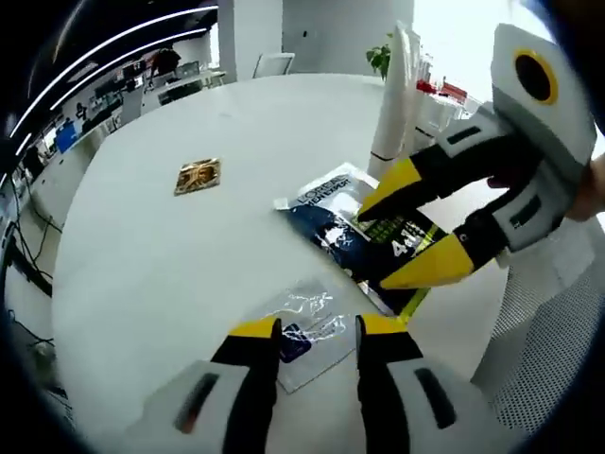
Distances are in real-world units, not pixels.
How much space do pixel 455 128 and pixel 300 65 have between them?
142.77 inches

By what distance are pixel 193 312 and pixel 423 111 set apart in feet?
0.888

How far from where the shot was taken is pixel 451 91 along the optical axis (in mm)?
937

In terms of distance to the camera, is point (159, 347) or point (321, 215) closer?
point (159, 347)

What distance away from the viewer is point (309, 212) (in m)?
0.186

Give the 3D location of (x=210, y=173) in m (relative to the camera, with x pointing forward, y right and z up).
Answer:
(0.232, -0.125, 0.068)

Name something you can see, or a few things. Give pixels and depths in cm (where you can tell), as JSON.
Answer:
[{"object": "small gold sachet", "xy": [199, 175], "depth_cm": 22.9}, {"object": "tall white tube", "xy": [394, 95], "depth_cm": 14.8}, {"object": "round white table", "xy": [162, 273], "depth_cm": 14.1}, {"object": "clear sachet", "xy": [308, 322]}, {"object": "mesh chair", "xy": [553, 350]}]

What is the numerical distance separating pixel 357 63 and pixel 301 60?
1.108 metres

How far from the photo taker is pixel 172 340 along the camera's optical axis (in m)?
0.106

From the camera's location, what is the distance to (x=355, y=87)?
0.690m

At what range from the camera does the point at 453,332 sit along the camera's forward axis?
0.113 metres

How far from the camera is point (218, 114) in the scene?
0.396 meters

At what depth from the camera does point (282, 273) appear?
5.91 inches

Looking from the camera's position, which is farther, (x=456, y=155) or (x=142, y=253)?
(x=142, y=253)

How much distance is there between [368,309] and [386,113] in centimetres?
18.4

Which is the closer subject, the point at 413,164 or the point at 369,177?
the point at 413,164

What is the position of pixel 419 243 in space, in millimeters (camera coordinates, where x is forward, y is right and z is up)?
(167, 107, -17)

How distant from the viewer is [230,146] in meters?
0.282
